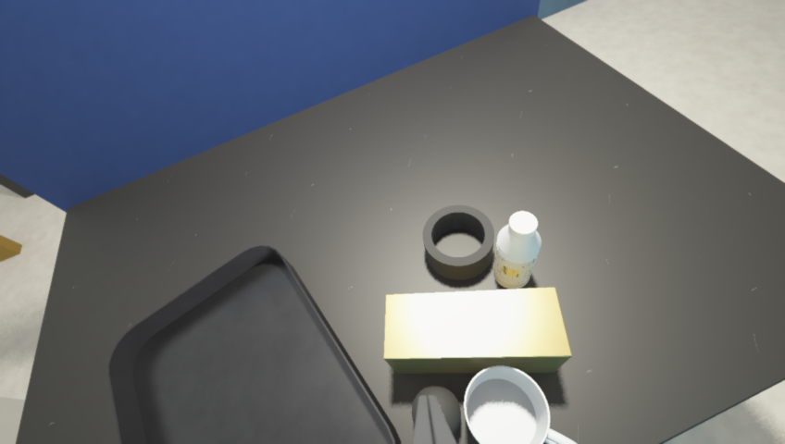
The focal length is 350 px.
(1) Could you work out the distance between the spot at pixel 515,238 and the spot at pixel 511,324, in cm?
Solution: 9.7
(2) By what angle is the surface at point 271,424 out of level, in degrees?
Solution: 0
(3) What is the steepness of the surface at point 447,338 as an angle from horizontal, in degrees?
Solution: 0
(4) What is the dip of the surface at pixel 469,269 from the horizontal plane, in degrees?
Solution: 90
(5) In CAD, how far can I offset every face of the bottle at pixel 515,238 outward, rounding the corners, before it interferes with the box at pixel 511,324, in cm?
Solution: 3.6
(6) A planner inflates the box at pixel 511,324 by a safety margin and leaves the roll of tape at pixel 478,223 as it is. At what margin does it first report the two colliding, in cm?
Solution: 5.3
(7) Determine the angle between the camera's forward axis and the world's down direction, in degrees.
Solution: 35
